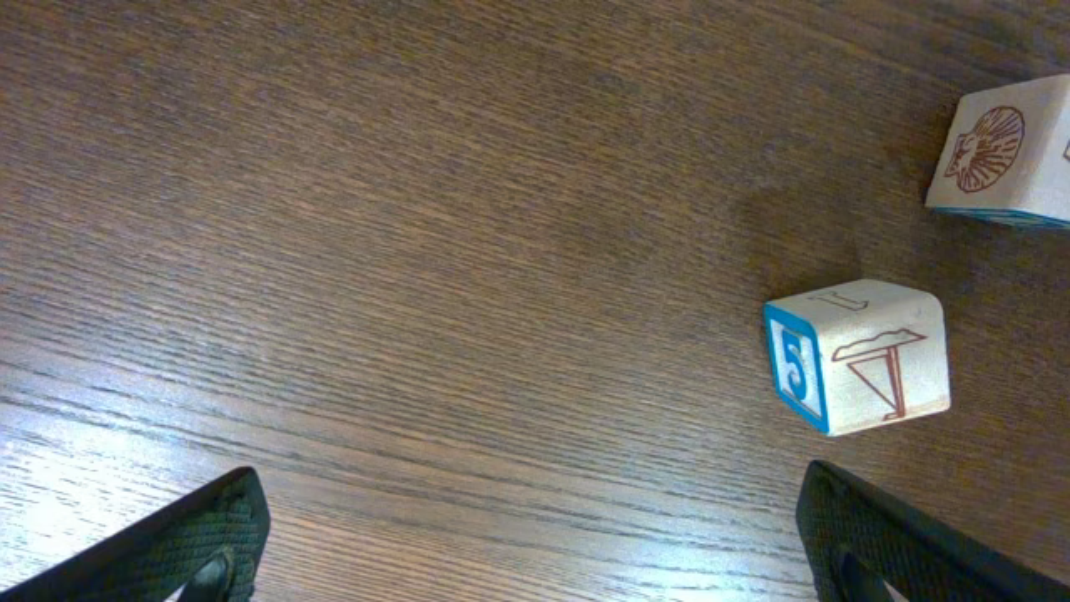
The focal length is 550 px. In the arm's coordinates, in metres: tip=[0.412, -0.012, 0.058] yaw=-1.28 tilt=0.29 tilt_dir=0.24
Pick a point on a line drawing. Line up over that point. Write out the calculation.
Line drawing: at (878, 348)
Where the gripper would land: (530, 377)
Error right in the picture: about 0.082 m
Error up in the picture: about 0.017 m
Picture right, in the arm's axes = (cos(yaw), sin(yaw)) = (cos(-1.28), sin(-1.28)) = (0.287, -0.958)
Picture up, in the arm's axes = (-sin(yaw), cos(yaw)) = (0.958, 0.287)
Move = error right * picture right + error up * picture up = 0.082 * (0.287, -0.958) + 0.017 * (0.958, 0.287) = (0.040, -0.074) m
Goal = tip + move = (0.412, -0.012) + (0.040, -0.074) = (0.452, -0.086) m
Length of the move = sqrt(0.040^2 + (-0.074)^2) = 0.084 m
Lined up already (within 0.02 m)? 0.084 >= 0.02, so no
